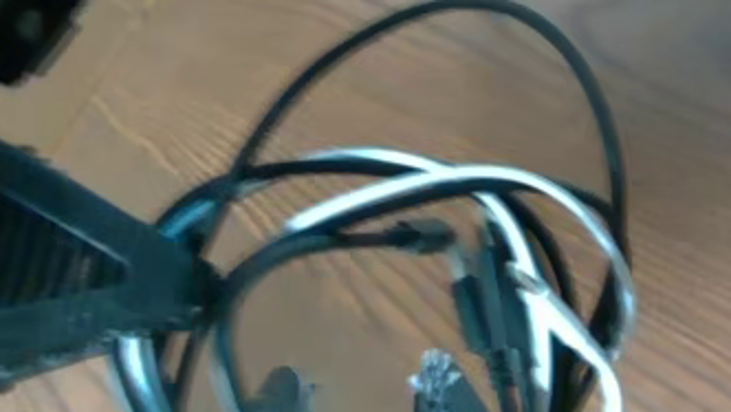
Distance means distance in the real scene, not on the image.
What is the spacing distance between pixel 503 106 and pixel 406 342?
0.564ft

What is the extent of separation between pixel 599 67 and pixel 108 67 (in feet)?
2.15

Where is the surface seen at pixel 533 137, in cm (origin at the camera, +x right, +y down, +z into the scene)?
(10.9, -4.5, 46.5)

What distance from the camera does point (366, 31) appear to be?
0.60m

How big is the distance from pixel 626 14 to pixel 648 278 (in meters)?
0.18

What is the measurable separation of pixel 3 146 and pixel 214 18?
25.73 inches

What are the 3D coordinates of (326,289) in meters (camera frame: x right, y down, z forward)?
(-0.028, 0.060, 0.518)

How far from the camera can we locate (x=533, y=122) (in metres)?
0.47

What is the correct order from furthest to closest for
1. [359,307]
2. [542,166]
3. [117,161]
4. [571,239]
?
[117,161], [359,307], [542,166], [571,239]

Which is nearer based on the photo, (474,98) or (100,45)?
(474,98)

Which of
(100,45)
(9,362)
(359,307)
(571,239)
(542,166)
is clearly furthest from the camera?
(100,45)

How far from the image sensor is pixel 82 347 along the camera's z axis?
16.7 centimetres

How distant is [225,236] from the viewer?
0.61m

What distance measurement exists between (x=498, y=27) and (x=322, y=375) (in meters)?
0.28

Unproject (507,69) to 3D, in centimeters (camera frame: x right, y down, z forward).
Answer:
(9.9, -9.6, 50.2)

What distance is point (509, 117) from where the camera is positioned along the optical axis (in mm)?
484

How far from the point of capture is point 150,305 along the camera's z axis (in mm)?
159

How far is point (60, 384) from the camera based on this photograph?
67.0 centimetres

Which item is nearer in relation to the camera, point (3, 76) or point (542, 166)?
point (3, 76)

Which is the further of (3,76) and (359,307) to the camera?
(359,307)

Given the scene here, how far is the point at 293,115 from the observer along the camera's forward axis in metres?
0.63

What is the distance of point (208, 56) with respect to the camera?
0.76m

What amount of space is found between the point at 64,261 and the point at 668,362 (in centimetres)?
30.2
